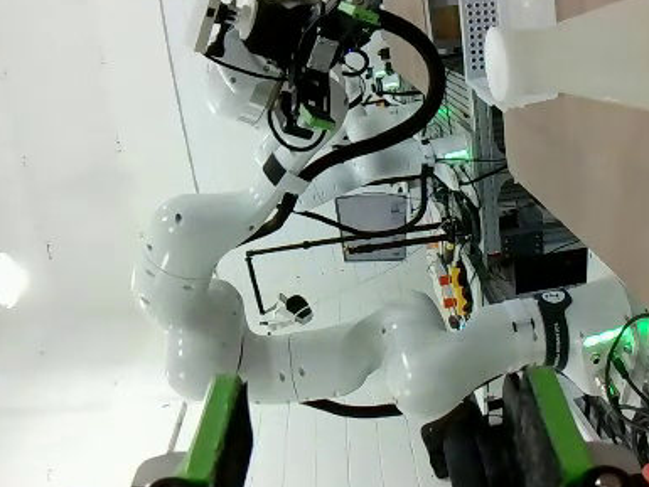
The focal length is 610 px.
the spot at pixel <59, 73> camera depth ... 433 cm.
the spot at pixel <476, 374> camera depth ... 86 cm.
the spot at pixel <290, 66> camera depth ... 55 cm.
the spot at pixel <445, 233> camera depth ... 240 cm.
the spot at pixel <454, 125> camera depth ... 225 cm.
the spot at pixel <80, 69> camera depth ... 434 cm.
